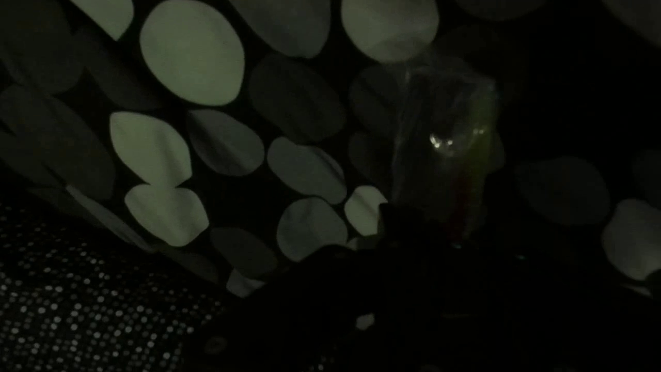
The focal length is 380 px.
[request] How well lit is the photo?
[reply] Very dimly lit
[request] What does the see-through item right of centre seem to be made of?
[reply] It seems to be made of clear plastic.
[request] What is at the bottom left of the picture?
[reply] It is a dark surface covered in small, shiny, pale dots.
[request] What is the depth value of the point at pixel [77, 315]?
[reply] 28.3 cm
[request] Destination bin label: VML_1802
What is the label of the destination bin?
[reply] VML_1802
